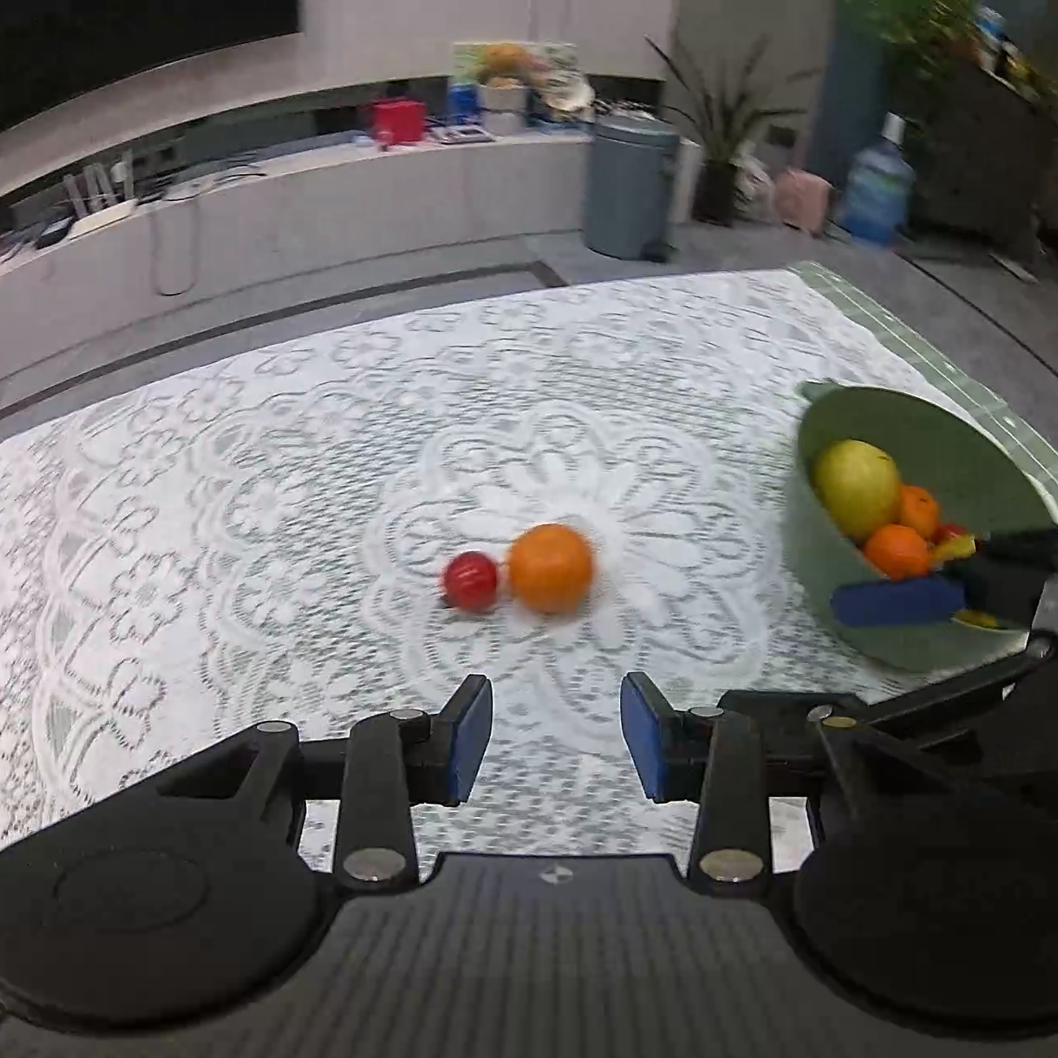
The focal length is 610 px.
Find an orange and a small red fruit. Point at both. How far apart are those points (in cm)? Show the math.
Orange: at (550, 566), depth ≈ 30.9 cm
Small red fruit: at (471, 579), depth ≈ 31.5 cm
Gap across the image ≈ 4.2 cm
Depth gap = 31.5 − 30.9 = 0.6 cm
Distance = √(gap across the image² + depth gap²) = √(4.2² + 0.6²) = 4.2 cm
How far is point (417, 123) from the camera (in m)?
1.391
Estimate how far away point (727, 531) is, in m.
0.379
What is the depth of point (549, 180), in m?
1.565
